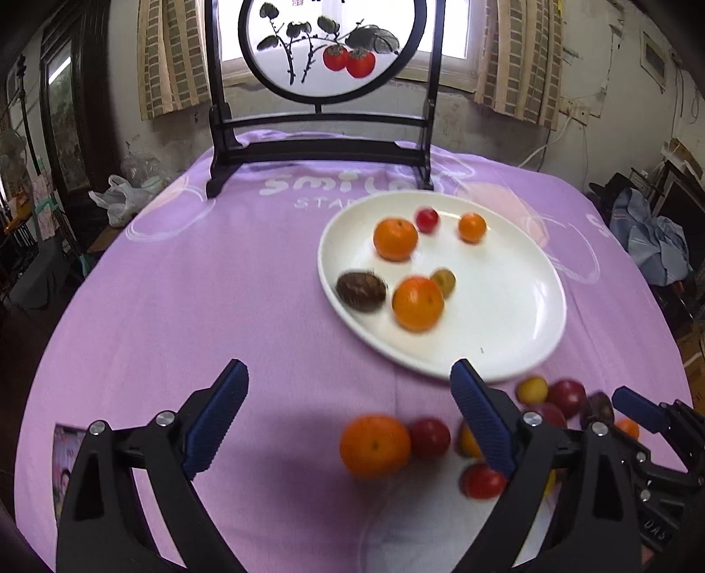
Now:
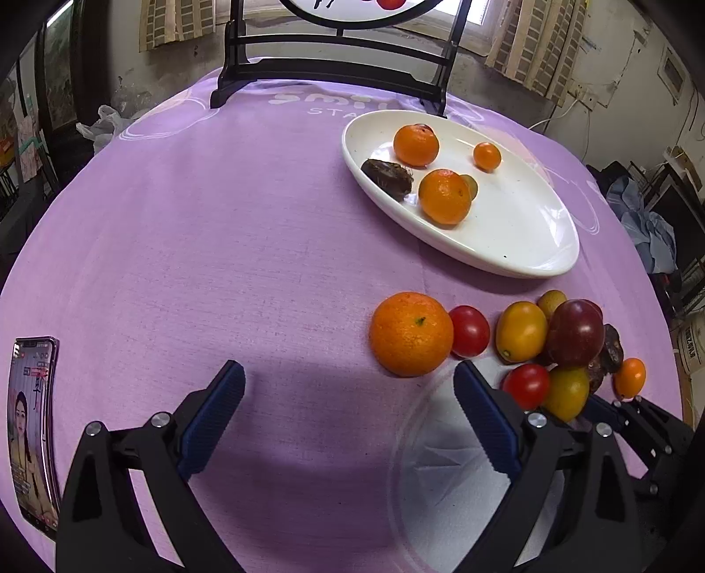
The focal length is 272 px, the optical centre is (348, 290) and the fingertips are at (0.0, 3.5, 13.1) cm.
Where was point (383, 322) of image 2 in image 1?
[347, 445]
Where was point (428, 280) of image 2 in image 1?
[399, 390]
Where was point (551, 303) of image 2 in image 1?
[528, 393]
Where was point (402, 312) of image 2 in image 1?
[362, 438]
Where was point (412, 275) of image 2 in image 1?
[385, 387]
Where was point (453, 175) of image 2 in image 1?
[422, 282]
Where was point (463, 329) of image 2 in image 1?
[423, 440]
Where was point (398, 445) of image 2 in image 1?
[366, 527]
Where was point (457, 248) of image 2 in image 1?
[423, 369]
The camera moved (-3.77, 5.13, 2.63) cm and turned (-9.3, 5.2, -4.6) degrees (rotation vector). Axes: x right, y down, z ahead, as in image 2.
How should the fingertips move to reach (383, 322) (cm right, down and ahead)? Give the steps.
In image 1: (347, 445)
Lens distortion: significant, but it mostly cancels in the depth
Corrected for the turn = (347, 445) rotated by (9.3, -5.2, 4.6) degrees = (313, 390)
Disparity in x = 313 − 383 = -70 px
Pixels from centre = 313 − 348 = -35 px
Depth = (focal length × move right − pixels from centre × move ahead) ÷ disparity = (272 × (-3.77) − (-35) × 2.63) ÷ (-70) = (-1025.44 − (-92.05)) ÷ (-70) = -933.39 ÷ (-70) = 13.3 cm
Right of the camera = (x − centre x) × depth ÷ focal length = (383 − 348) × 13.3 ÷ 272 = 1.7 cm
Down from the camera = (y − centre y) × depth ÷ focal length = (322 − 290) × 13.3 ÷ 272 = 1.6 cm
Offset = (right, down, depth) − fingertips = (1.7, 1.6, 13.3) − (0.0, 3.5, 13.1) = (1.7, -1.9, 0.2) cm
Between the fingers? maybe
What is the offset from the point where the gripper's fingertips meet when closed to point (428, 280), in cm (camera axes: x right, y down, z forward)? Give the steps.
In image 1: (399, 390)
Lens distortion: too large to triangulate
Depth by eye ≈ 17.7 cm
Right of the camera ≈ 5.4 cm
Down from the camera ≈ -0.6 cm
Offset = (right, down, depth) − fingertips = (5.4, -0.6, 17.7) − (0.0, 3.5, 13.1) = (5.4, -4.1, 4.6) cm
Between the fingers? no
